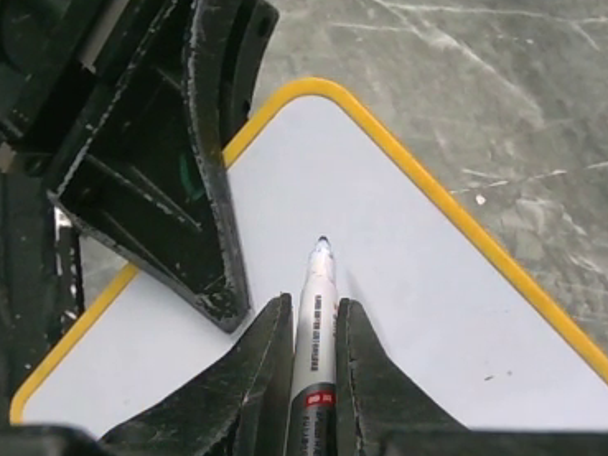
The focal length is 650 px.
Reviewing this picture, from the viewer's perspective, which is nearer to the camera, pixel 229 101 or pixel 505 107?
pixel 229 101

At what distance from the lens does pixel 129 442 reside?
0.07m

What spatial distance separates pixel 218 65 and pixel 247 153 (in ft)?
0.11

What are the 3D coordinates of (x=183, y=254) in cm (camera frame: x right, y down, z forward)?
(-4.3, 1.0, 23.6)

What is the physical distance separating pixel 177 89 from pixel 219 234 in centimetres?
5.2

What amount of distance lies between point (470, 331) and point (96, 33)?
157 millimetres

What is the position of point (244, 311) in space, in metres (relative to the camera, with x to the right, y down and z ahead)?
(-0.021, 0.030, 0.234)

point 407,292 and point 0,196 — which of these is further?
point 0,196

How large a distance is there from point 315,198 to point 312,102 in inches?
1.28

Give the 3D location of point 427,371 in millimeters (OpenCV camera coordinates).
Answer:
(42, 49, 217)

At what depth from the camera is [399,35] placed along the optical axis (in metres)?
0.46

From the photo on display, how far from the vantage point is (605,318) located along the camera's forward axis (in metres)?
0.38

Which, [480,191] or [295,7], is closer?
[480,191]

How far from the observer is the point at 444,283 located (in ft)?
0.70

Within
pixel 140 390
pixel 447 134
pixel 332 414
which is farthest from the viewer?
pixel 447 134

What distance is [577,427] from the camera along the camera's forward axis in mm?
201

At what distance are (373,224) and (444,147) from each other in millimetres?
223

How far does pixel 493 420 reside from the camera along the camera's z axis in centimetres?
21.1

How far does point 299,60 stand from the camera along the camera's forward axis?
17.76 inches

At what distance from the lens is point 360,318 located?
0.436ft

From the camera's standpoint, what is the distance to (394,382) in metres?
0.10

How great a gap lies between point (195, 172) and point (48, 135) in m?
0.05

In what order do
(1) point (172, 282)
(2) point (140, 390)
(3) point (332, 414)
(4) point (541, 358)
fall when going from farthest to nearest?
(2) point (140, 390), (1) point (172, 282), (4) point (541, 358), (3) point (332, 414)
